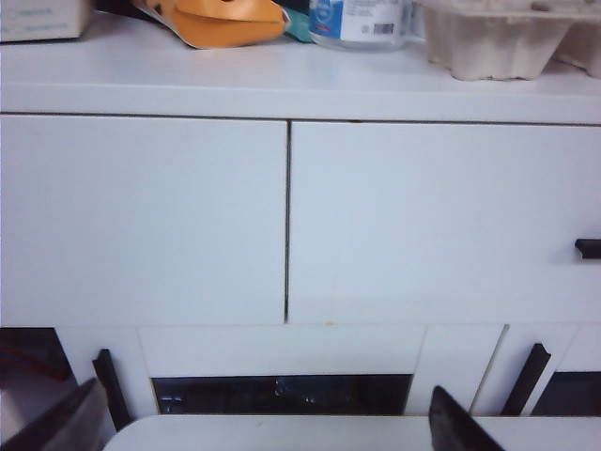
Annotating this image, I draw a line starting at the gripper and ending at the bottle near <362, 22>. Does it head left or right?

Right

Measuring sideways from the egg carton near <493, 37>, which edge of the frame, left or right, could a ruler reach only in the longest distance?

Left

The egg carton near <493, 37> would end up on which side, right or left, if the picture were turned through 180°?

Left

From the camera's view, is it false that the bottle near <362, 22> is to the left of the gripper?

Yes

